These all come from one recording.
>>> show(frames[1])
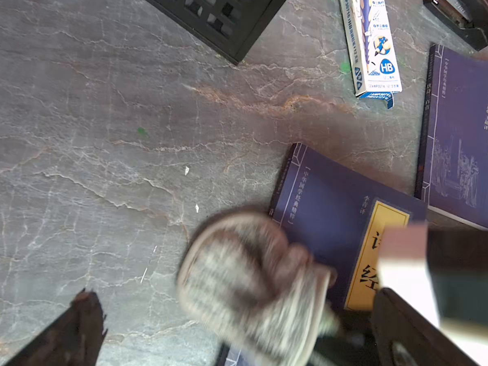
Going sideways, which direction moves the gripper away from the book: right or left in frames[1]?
Left
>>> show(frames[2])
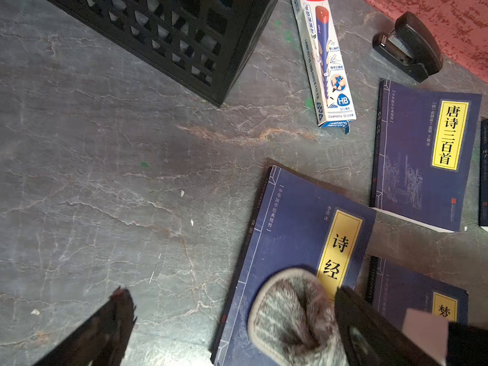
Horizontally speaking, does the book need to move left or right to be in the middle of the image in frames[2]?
Left
